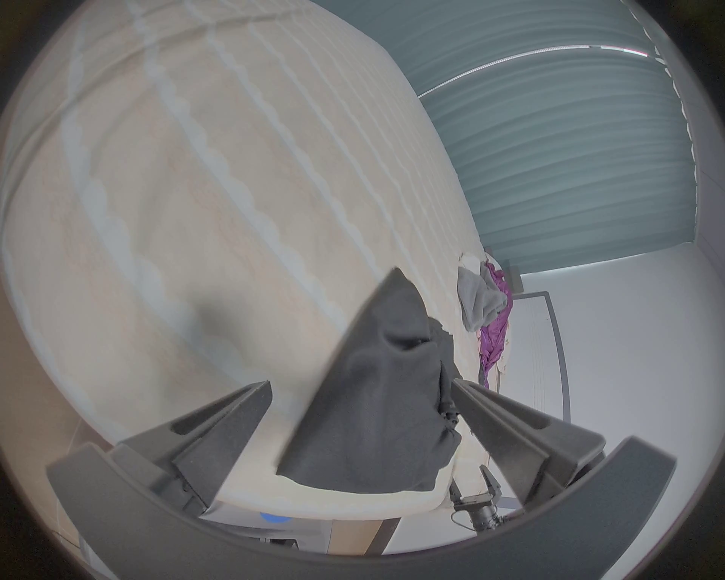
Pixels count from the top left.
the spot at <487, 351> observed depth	629 mm.
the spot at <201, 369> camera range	80 mm.
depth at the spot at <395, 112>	384 mm.
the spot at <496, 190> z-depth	1211 mm.
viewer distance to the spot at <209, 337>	87 mm.
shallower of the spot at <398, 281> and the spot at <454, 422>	The spot at <398, 281>.
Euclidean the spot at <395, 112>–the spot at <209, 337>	582 mm.
